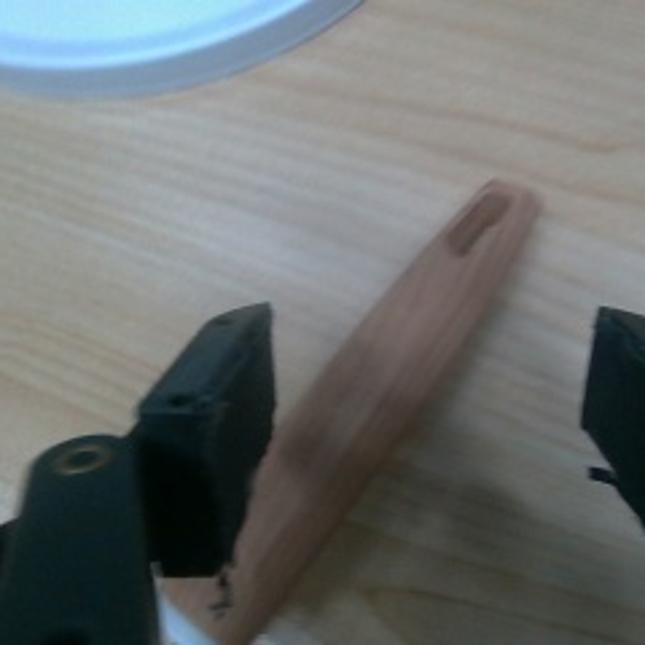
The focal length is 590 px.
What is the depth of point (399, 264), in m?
0.153
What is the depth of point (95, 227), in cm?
16.3
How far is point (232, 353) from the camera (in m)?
0.082
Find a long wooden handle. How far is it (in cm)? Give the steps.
Position in the image: (382, 391)
Opposite edges: (320, 374), (401, 436)
Size in pixels = √((401 - 320)² + (436 - 374)²) = 102 px
Actual size ≈ 2.4 cm
Distance = focal length × actual size / size in pixels = 590 × 2.4 / 102 = 13.9 cm
